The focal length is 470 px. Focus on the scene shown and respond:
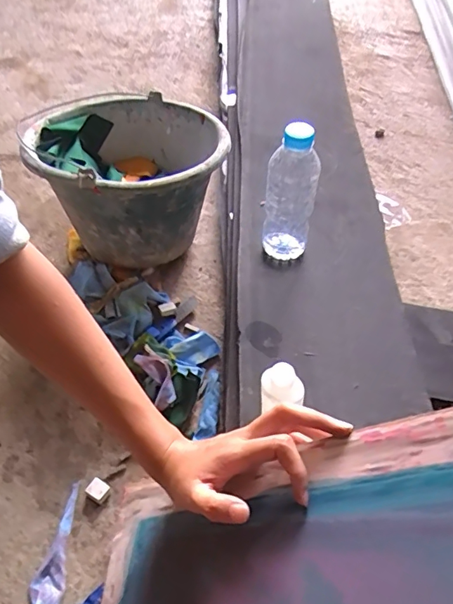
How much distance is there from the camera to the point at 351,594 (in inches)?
10.74

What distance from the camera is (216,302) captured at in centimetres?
64.2

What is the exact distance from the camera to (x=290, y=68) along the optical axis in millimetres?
857

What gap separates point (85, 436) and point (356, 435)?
31.9 centimetres

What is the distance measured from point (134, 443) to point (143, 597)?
0.412 ft

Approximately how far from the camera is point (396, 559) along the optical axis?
266 millimetres

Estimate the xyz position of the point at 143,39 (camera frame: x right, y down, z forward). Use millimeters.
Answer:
(-190, -596, 1068)

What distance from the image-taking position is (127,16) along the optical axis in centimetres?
113.6

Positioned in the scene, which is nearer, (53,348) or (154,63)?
(53,348)

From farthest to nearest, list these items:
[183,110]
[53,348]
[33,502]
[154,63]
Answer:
[154,63] > [183,110] > [33,502] > [53,348]

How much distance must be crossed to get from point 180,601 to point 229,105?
0.788 meters

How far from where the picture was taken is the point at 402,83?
1015mm

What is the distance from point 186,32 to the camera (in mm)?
1103

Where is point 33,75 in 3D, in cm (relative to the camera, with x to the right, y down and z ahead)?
(-39.5, -46.2, 96.0)

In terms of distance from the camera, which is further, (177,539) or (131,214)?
(131,214)

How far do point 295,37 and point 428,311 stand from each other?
58.8cm

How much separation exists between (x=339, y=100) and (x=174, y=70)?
0.386m

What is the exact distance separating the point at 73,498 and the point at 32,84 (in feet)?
2.684

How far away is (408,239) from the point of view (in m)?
0.740

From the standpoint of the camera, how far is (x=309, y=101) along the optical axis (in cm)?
79.5

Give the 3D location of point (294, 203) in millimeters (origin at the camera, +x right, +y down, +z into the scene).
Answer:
(77, -112, 535)

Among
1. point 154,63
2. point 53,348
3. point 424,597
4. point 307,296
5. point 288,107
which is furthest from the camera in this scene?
point 154,63

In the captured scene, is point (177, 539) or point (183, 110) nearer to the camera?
point (177, 539)
